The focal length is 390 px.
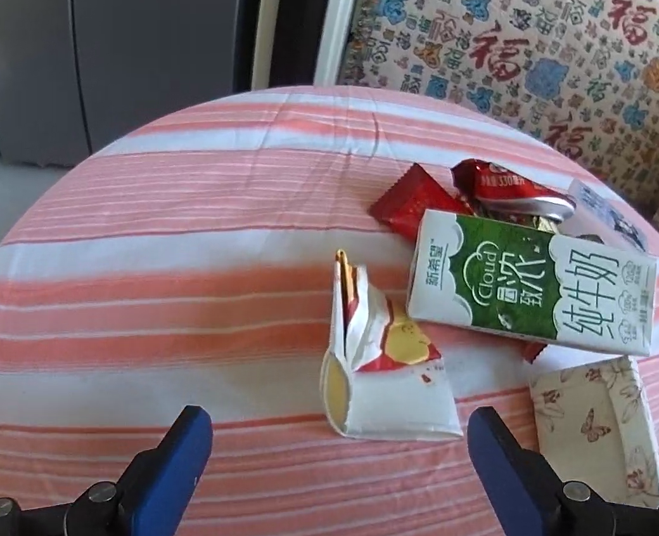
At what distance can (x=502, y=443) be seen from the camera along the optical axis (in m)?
0.09

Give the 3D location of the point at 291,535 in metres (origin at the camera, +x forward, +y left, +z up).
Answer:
(0.122, 0.015, -0.099)

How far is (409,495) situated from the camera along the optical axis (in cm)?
13.9

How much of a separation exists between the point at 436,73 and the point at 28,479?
0.90 meters

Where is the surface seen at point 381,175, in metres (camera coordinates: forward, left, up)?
(0.286, -0.038, 0.069)

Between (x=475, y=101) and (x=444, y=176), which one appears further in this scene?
(x=475, y=101)

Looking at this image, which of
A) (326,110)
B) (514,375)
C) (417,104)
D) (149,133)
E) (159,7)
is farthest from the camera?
(159,7)

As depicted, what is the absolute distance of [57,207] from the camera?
209 mm

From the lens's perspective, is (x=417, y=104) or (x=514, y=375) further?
(x=417, y=104)

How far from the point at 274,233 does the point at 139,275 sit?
3.12 inches

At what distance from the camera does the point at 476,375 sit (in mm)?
184

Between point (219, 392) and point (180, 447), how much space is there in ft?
0.22

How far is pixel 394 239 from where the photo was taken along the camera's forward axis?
0.788 feet

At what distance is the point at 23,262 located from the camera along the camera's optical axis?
177mm

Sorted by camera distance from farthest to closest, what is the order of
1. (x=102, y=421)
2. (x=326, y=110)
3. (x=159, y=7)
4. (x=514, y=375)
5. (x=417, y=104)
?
1. (x=159, y=7)
2. (x=417, y=104)
3. (x=326, y=110)
4. (x=514, y=375)
5. (x=102, y=421)

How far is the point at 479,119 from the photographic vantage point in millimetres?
414

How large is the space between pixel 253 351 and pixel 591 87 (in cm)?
92.2

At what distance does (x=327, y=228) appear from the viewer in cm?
23.5

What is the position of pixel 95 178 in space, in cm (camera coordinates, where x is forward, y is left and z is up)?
(23.1, 16.0, 6.5)

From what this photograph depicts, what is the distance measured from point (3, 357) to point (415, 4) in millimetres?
842

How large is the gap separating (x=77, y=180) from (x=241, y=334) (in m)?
0.17

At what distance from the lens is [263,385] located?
0.16 meters
